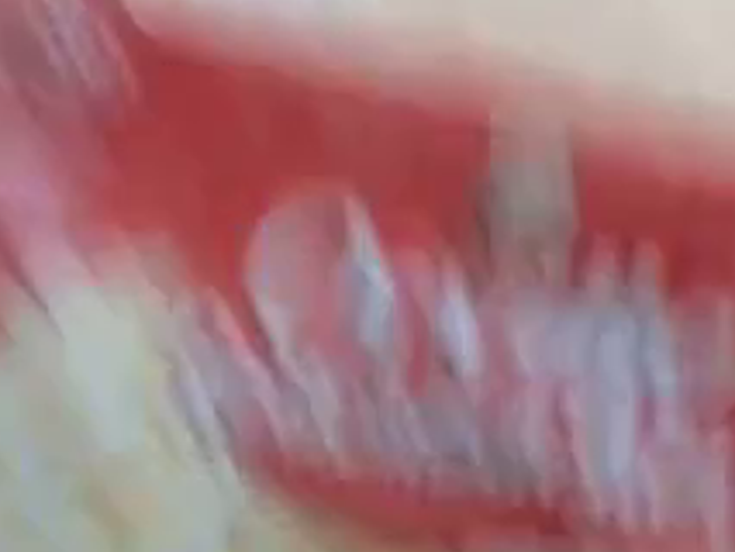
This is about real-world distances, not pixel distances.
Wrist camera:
A straight line from pixel [239, 267] to pixel [698, 515] would be 77 mm long.
The camera is separated from pixel [367, 136] by 187 mm.
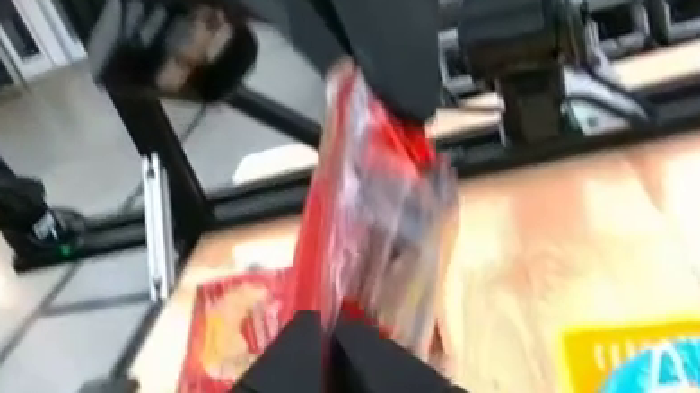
A straight line from pixel [569, 216] to pixel [611, 69] would be 222 mm long.
The camera is separated from pixel [611, 69] by 616 mm.
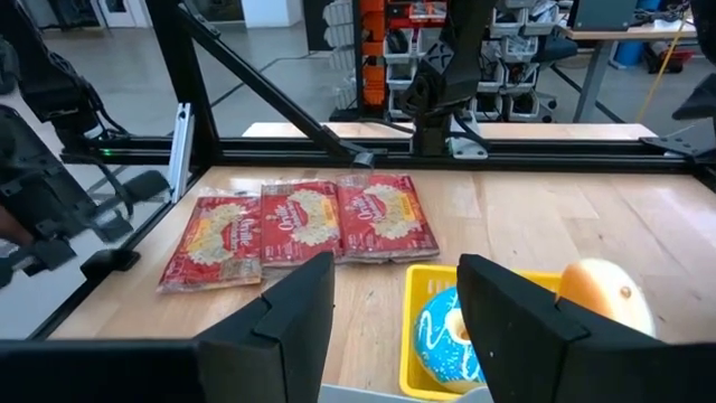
A straight line from pixel [350, 352] to pixel [144, 162] would be 510 mm long.
The camera is separated from pixel [401, 171] by 541 mm.
